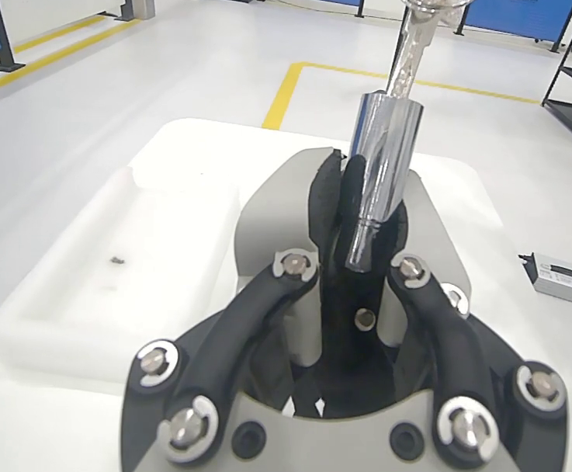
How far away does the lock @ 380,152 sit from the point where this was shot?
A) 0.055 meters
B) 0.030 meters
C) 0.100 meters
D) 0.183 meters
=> C) 0.100 meters
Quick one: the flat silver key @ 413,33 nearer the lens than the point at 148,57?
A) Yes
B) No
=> A) Yes
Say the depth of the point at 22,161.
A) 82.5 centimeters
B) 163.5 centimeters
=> B) 163.5 centimeters
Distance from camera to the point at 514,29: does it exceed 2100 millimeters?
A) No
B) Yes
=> B) Yes
